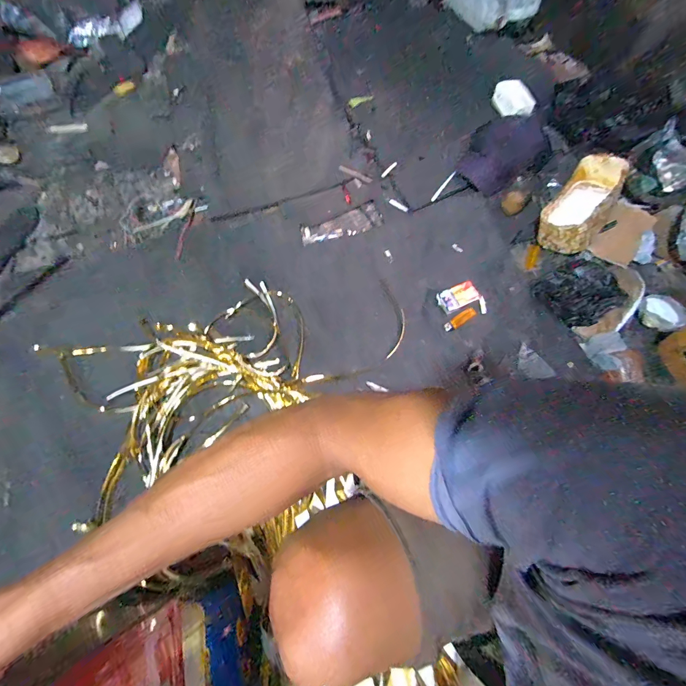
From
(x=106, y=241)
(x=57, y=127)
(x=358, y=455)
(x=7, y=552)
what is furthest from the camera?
(x=57, y=127)

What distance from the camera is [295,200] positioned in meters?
0.916

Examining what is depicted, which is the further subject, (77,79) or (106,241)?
(77,79)

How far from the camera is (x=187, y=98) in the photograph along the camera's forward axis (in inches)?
40.71

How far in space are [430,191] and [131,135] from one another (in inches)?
35.92

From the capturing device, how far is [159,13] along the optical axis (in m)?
1.166

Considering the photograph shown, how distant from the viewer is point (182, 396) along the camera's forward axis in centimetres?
73.1

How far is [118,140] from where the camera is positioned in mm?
1032

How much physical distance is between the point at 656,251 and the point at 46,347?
1370mm

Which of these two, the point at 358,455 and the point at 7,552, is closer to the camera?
the point at 358,455

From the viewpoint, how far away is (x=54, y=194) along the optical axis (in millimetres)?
979

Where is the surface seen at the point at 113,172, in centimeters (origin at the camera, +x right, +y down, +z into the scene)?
(-67.3, -49.8, 99.8)

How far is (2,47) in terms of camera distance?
108.1 centimetres

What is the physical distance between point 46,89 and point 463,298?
1449mm

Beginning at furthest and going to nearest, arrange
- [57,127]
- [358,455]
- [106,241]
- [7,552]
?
[57,127] → [106,241] → [7,552] → [358,455]

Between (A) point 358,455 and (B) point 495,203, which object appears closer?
(A) point 358,455

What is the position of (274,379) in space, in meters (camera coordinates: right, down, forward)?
(-0.149, 0.079, 0.748)

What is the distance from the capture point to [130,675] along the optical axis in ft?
0.963

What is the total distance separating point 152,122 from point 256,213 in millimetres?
492

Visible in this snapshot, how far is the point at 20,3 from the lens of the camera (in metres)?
1.075

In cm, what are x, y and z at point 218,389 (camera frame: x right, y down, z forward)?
(-27.2, 10.2, 74.9)

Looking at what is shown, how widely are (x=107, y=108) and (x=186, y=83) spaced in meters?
0.261

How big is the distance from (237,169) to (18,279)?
0.617 metres
